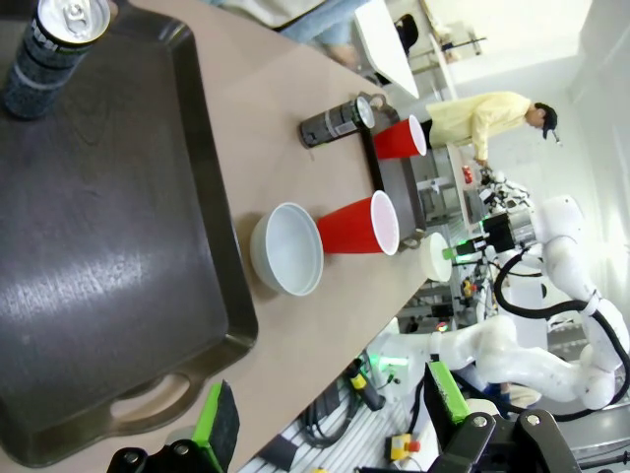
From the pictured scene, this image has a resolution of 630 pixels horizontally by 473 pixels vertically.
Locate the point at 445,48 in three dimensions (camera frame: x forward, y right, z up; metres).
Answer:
(3.369, 1.538, 2.176)

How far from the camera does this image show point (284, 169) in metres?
0.51

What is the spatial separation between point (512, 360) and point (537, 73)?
3.88 m

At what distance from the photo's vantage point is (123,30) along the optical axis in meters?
0.30

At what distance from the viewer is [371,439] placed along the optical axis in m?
0.98

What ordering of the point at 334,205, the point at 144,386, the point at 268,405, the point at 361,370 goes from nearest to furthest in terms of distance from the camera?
1. the point at 144,386
2. the point at 268,405
3. the point at 334,205
4. the point at 361,370

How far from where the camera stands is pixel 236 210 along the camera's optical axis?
414mm

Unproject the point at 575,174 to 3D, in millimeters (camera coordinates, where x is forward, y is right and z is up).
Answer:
(3547, 3372, 871)

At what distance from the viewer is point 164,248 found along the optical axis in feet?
1.08

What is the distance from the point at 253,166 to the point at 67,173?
0.809 ft

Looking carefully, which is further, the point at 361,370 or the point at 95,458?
the point at 361,370

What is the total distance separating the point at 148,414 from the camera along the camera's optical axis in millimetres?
272

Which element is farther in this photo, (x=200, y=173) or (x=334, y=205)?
(x=334, y=205)

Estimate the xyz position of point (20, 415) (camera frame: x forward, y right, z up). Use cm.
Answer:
(17.9, -21.2, -12.6)

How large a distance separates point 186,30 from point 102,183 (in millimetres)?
208

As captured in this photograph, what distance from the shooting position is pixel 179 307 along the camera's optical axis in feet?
1.10

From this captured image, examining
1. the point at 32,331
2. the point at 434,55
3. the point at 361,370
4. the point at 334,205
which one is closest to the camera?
the point at 32,331

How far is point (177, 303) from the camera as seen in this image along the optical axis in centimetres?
33.4

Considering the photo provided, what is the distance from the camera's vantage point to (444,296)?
8.237 ft

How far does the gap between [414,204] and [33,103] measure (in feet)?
2.89

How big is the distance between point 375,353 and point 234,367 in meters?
0.70

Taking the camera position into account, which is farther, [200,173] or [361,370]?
[361,370]

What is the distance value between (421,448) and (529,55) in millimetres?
3963
